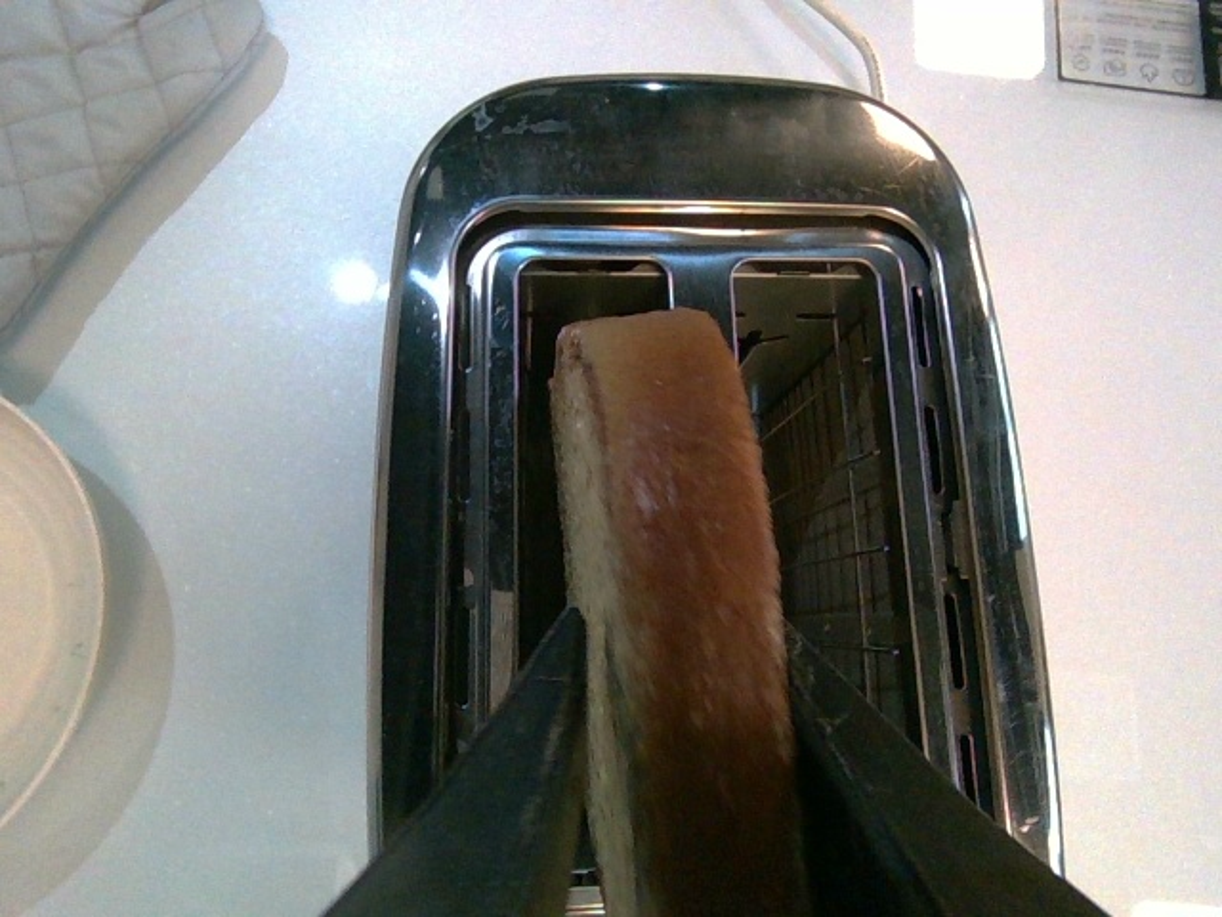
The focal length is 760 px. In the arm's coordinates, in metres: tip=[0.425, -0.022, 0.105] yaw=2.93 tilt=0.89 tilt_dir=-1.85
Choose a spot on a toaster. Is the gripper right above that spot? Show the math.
Toaster: pixel (430, 478)
Where the gripper would land: (671, 637)
Offset right in the image ≈ -0.044 m
Offset up in the image ≈ 0.044 m
Image right, in the arm's axes = (cos(yaw), sin(yaw)) = (cos(2.93), sin(2.93)) = (-0.978, 0.210)
Image up, in the arm's axes = (-sin(yaw), cos(yaw)) = (-0.210, -0.978)
Move = offset right * image right + offset up * image up = -0.044 * (-0.978, 0.210) + 0.044 * (-0.210, -0.978) = (0.034, -0.052) m
Target = tip + move = (0.425, -0.022) + (0.034, -0.052) = (0.459, -0.074) m
Distance to move = sqrt(0.034^2 + (-0.052)^2) = 0.062 m
Lined up (within 0.02 m)? 0.062 >= 0.02, so no
